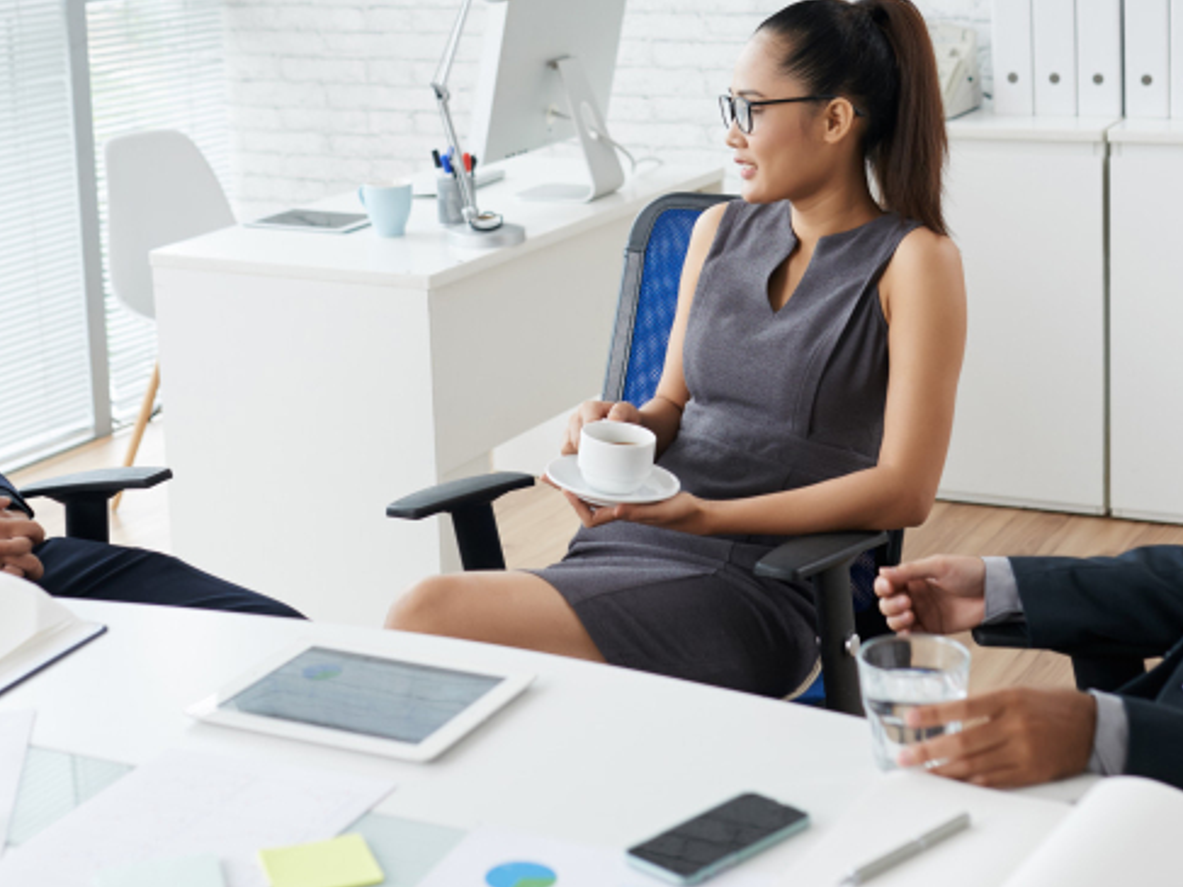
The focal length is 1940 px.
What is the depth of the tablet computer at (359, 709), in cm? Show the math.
Edges: (189, 712), (530, 677)
Actual size ≈ 28.6 cm
Size in the image = √((530 − 189)² + (712 − 677)²) = 343 px
Depth = focal length × actual size / size in the image = 1940 × 28.6 / 343 = 161.8 cm
